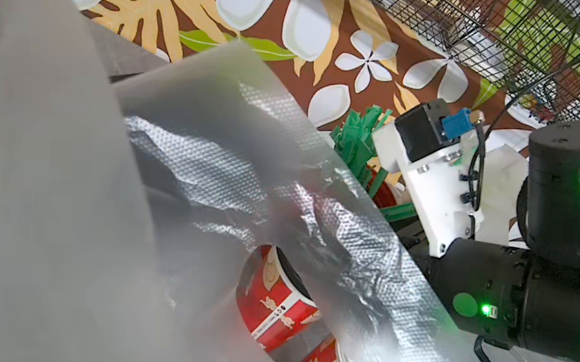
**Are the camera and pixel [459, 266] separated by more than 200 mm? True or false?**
True

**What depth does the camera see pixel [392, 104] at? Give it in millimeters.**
776 mm

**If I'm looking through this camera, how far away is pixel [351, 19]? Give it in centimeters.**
68.8 cm

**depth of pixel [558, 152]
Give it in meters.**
0.211 m

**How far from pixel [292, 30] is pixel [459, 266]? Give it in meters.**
0.518 m

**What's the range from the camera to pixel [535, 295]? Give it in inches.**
9.2 in

